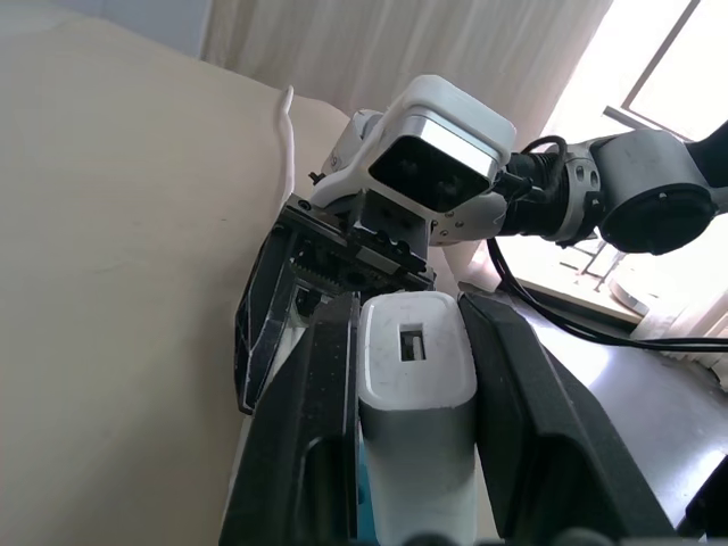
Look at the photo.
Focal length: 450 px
Q1. What's the camera's distance to the white charger @ (415, 377)?
A1. 7.8 cm.

Q2. Depth ordering question: the point at (198, 269) in front of the point at (214, 209) relative to the camera? Yes or no?
A2. Yes.

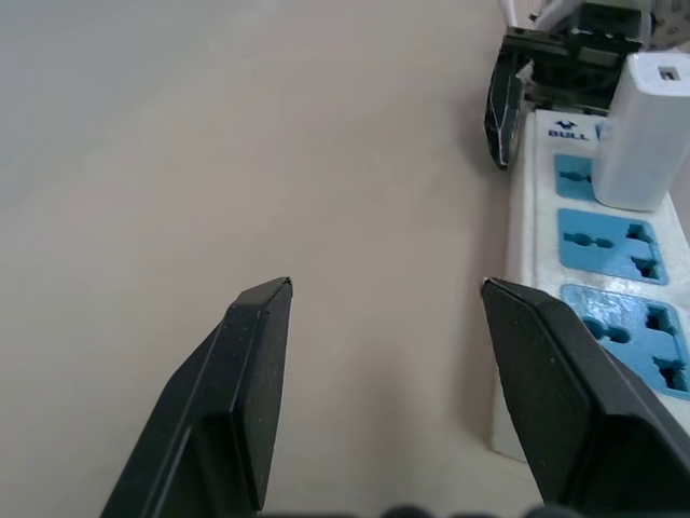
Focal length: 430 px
Q3. What's the camera's distance to the point at (450, 198)?
A3. 22.0 cm.

Q4. Depth ordering question: the point at (624, 182) in front of the point at (536, 127) relative to the camera? Yes or no?
A4. Yes.

